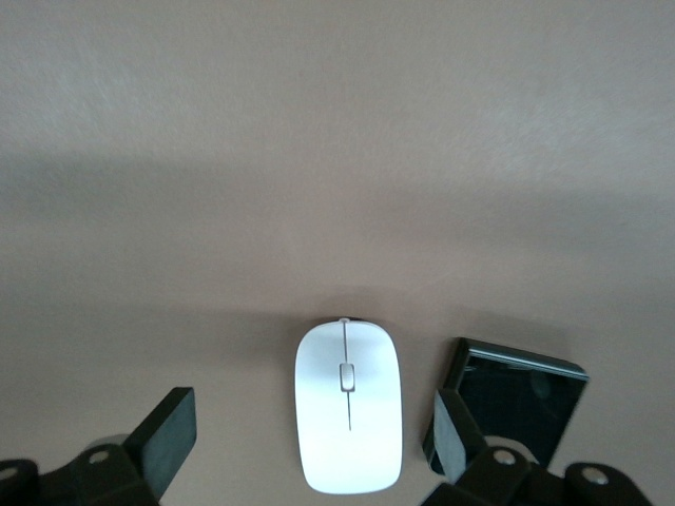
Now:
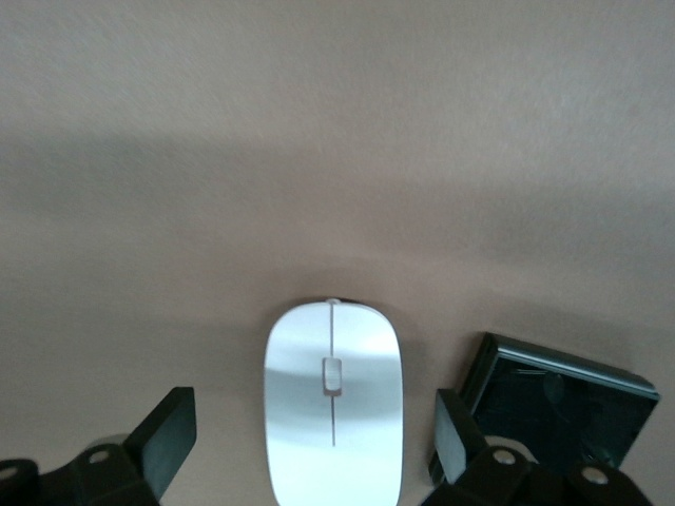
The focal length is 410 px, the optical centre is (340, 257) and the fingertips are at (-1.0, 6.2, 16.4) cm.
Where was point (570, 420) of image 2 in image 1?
[526, 400]
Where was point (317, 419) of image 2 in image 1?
[337, 410]
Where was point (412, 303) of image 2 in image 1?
[404, 317]
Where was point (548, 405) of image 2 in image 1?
[511, 391]
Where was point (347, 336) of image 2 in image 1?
[357, 346]
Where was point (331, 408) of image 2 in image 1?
[347, 401]
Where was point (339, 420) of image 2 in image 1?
[353, 410]
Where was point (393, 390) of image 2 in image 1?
[394, 388]
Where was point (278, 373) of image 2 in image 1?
[306, 377]
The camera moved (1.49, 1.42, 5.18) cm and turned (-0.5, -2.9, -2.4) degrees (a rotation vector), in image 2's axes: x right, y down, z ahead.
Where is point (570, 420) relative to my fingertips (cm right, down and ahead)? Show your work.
Match in image 1: (526, 400)
Lens distortion: small
Without the rotation = (526, 400) rotated by (0.5, 2.9, 2.4) degrees = (545, 408)
Parallax in x = 545 − 570 = -25 px
Pixels from centre = 545 − 340 = 205 px
Depth = (focal length × move right − pixels from centre × move ahead) / parallax = (410 × 1.49 − 205 × 5.18) / (-25) = (610.9 − 1061.9) / (-25) = -451 / (-25) = 18.0 cm
Right of the camera = (x − centre x) × depth / focal length = (570 − 340) × 18.0 / 410 = 10.1 cm
Down from the camera = (y − centre y) × depth / focal length = (420 − 257) × 18.0 / 410 = 7.2 cm
Offset = (right, down, depth) − fingertips = (10.1, 7.2, 18.0) − (-1.0, 6.2, 16.4) = (11.1, 1.0, 1.6) cm
Is that point where the fingertips would close? no
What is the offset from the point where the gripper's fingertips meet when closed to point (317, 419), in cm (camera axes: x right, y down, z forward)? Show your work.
Match in image 1: (337, 410)
Lens distortion: small
Without the rotation = (337, 410) rotated by (0.5, 2.9, 2.4) degrees = (351, 406)
Parallax in x = 351 − 317 = 34 px
Pixels from centre = 351 − 340 = 11 px
Depth = (focal length × move right − pixels from centre × move ahead) / parallax = (410 × 1.49 − 11 × 5.18) / 34 = (610.9 − 56.98) / 34 = 553.92 / 34 = 16.3 cm
Right of the camera = (x − centre x) × depth / focal length = (317 − 340) × 16.3 / 410 = -0.9 cm
Down from the camera = (y − centre y) × depth / focal length = (419 − 257) × 16.3 / 410 = 6.4 cm
Offset = (right, down, depth) − fingertips = (-0.9, 6.4, 16.3) − (-1.0, 6.2, 16.4) = (0.1, 0.2, -0.1) cm
Is that point where the fingertips would close? yes
